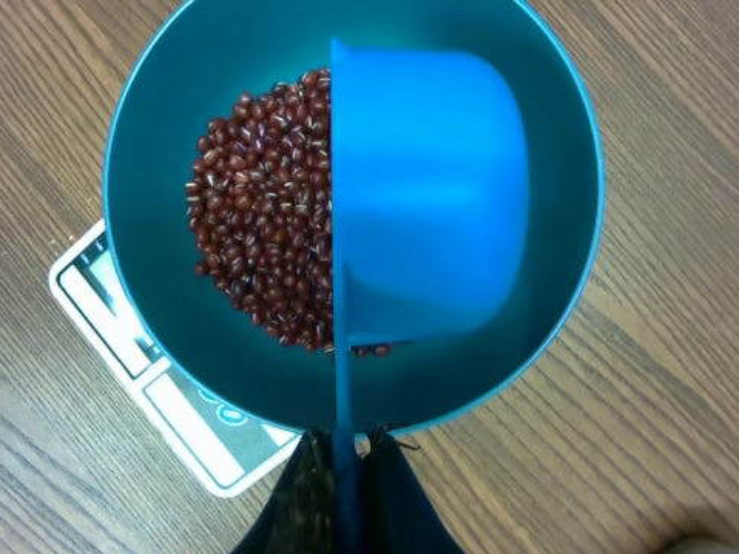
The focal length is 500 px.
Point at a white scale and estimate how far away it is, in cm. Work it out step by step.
Position in the image: (229, 446)
Opposite edges: (64, 255), (263, 474)
Apparent size = √((263 − 64)² + (474 − 255)²) = 296 px
Real size ≈ 15.3 cm
Depth = focal length × real size / apparent size = 500 × 15.3 / 296 = 25.8 cm
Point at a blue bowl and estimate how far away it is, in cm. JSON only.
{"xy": [204, 62], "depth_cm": 19.1}
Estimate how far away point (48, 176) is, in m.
0.274
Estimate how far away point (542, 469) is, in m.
0.268
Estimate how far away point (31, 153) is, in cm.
27.4
